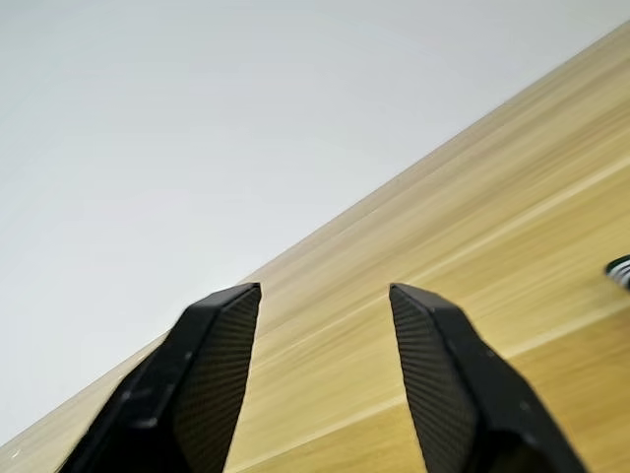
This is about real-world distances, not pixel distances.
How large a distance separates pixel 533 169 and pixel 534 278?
0.536ft

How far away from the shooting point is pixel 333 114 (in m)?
0.519

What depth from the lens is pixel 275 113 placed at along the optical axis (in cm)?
52.0

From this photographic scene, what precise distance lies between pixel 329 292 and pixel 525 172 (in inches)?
9.33

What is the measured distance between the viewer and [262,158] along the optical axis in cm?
54.8

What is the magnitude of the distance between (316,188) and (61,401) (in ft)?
2.778

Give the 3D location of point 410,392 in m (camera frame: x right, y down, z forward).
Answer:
(0.026, 0.038, 0.083)

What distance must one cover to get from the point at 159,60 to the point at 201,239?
31.7 centimetres

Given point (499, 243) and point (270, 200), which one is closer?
point (499, 243)

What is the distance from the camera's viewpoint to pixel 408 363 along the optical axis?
85 millimetres

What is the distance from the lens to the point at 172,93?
0.515 meters

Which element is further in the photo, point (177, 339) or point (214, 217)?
point (214, 217)

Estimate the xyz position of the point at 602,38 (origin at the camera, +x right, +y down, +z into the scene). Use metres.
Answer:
(0.455, -0.346, 0.459)

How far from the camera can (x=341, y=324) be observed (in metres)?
0.283

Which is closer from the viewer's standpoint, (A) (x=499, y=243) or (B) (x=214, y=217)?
(A) (x=499, y=243)

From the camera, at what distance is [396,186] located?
511mm

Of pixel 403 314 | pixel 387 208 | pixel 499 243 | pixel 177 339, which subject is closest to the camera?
pixel 177 339

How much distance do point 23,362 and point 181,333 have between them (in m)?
0.963

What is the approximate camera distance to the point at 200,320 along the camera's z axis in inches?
2.68

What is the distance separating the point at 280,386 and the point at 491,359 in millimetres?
234

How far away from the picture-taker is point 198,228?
0.600 m

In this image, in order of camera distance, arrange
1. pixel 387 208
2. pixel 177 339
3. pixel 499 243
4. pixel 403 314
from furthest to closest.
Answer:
pixel 387 208, pixel 499 243, pixel 403 314, pixel 177 339

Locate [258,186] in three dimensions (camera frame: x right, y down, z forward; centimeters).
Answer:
(-11.3, -13.2, 56.8)
